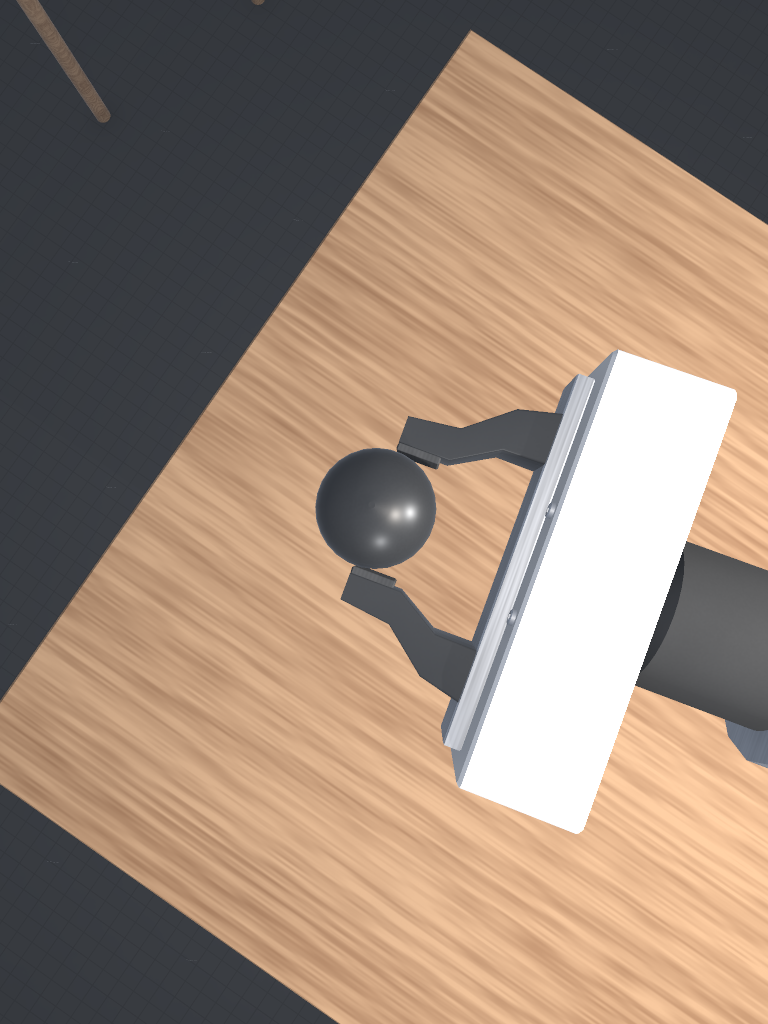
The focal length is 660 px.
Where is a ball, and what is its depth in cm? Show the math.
Location: (375, 508)
Edge pixels: (315, 508), (435, 508)
Size in the image = 435 - 315 = 120 px
True size: about 3.8 cm
Distance from the camera = focal length * true size / size in the image = 660 * 3.8 / 120 = 20.9 cm
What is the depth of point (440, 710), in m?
0.50
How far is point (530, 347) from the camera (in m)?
0.52
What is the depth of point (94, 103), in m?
1.22
